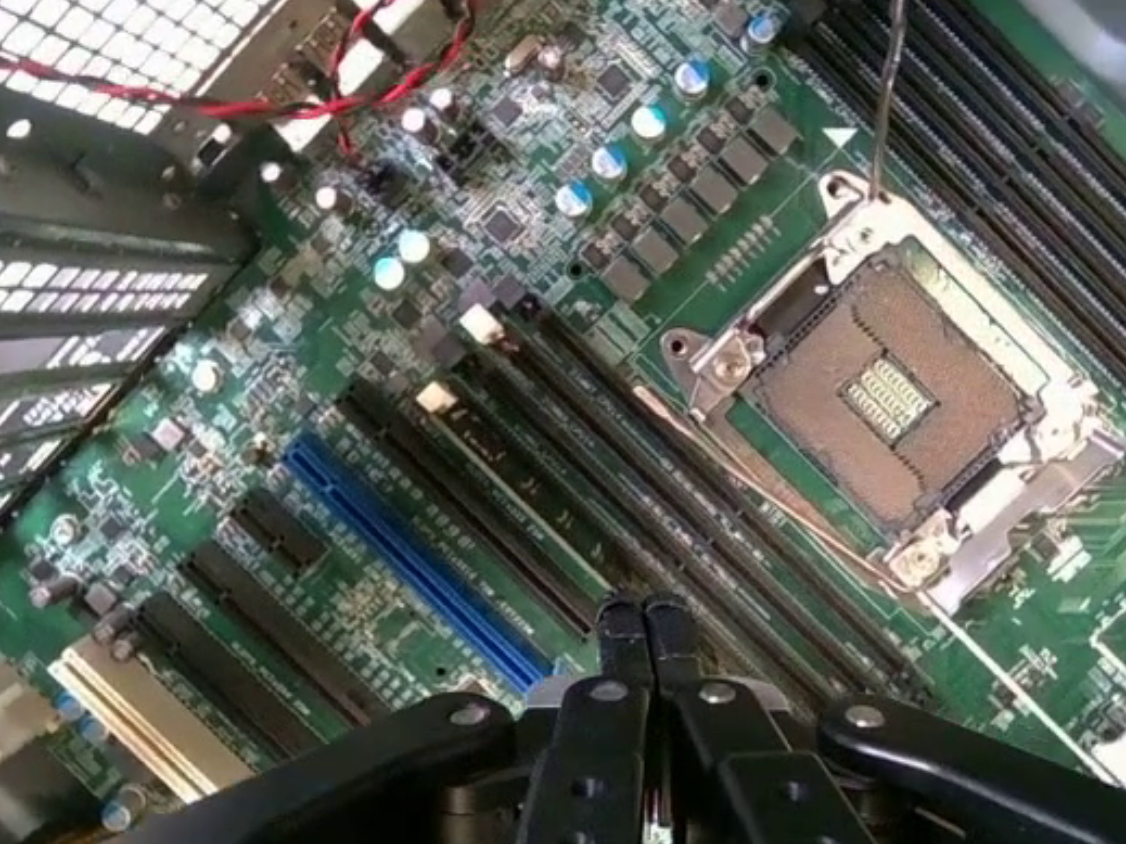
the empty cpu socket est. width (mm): 58
